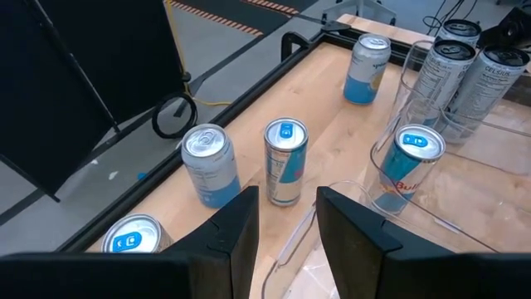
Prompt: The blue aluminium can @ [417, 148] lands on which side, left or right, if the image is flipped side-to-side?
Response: left

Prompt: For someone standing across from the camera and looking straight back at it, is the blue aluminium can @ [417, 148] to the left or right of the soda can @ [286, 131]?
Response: left

